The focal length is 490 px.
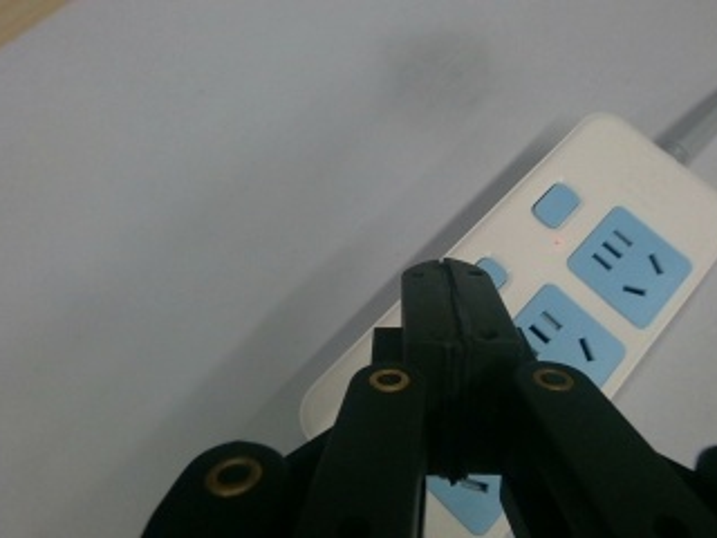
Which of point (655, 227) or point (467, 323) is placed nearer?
point (467, 323)

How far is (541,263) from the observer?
0.537 ft

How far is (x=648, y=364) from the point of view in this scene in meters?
0.181

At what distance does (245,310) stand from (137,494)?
0.233 ft

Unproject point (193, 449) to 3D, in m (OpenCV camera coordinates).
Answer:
(-0.057, 0.063, 0.174)

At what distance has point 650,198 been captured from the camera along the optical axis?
17.2cm

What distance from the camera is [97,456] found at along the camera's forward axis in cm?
17.4

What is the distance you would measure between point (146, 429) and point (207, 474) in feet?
0.443

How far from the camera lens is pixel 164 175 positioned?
210mm

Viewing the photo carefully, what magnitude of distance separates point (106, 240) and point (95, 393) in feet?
0.194

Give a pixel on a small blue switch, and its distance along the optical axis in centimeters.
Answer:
[554, 207], 17.1 centimeters

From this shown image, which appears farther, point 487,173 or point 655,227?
point 487,173

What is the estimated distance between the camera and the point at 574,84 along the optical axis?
226mm

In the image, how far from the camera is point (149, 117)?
0.220 metres

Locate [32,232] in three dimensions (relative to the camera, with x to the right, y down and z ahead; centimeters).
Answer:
(-12.9, -1.5, 20.3)

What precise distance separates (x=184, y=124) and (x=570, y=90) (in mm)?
178

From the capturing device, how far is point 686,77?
0.746 ft

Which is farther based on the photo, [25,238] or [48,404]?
[25,238]
